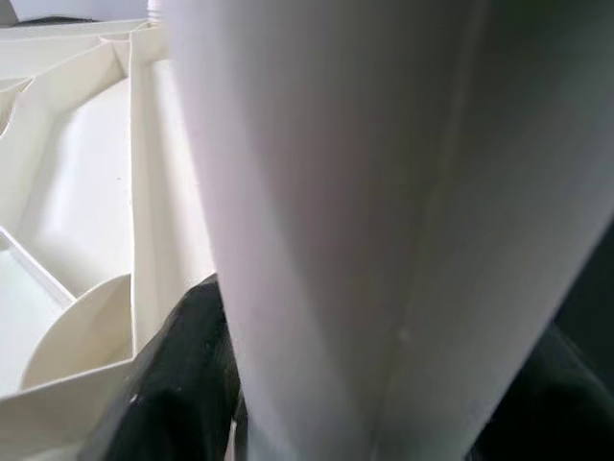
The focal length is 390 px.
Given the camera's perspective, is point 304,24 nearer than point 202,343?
Yes

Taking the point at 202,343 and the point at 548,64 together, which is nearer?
the point at 548,64

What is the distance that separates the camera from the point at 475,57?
38mm

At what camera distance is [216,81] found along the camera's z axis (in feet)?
0.145

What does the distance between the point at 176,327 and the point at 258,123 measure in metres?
0.038

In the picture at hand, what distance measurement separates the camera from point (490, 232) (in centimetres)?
4.8

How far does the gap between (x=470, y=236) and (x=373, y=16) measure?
2.8 cm

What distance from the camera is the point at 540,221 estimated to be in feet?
0.163

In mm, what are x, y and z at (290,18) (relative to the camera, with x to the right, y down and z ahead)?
(-2, -20, 38)

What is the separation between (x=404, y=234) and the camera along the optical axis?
47 millimetres

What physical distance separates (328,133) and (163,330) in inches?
1.75

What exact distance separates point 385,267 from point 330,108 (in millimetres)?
21

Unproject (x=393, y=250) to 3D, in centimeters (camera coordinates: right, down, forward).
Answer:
(1.1, 0.3, 4.8)

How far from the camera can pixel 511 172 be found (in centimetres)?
4.4

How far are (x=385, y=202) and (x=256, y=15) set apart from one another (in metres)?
0.024

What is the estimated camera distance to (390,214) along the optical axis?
4.5 centimetres

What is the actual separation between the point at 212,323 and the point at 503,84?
0.177 feet

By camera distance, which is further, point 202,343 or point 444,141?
point 202,343

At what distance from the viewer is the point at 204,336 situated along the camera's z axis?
0.206ft

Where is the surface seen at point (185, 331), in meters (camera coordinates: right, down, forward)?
(-0.020, 0.017, 0.063)

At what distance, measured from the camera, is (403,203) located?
0.147ft
